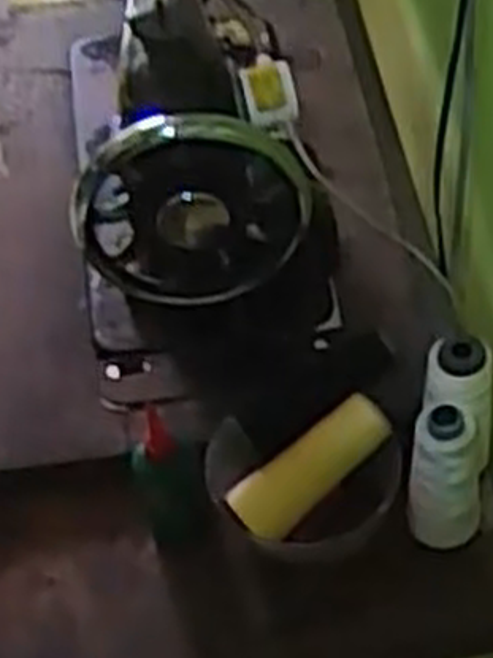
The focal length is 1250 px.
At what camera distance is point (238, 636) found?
0.776 metres

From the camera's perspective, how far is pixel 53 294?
37.70 inches

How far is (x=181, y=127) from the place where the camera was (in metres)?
0.731

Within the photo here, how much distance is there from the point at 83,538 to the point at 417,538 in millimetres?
220

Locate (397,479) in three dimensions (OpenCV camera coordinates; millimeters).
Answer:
(95, 95, 782)

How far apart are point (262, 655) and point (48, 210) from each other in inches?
16.72

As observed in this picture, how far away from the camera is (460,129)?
965 millimetres

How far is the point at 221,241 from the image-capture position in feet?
2.586

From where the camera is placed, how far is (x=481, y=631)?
2.501ft

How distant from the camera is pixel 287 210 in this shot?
77.1 cm

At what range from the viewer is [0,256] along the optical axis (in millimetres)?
987

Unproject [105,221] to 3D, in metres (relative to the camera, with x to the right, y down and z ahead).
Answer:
(-0.081, -0.061, 0.755)

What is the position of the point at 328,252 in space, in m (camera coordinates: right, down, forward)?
(0.059, -0.053, 0.903)

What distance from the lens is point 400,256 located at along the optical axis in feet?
3.091

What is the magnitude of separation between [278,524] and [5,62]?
0.517 meters

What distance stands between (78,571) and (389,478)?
211 millimetres

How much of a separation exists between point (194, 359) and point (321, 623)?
0.774 feet

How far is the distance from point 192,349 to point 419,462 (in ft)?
0.801
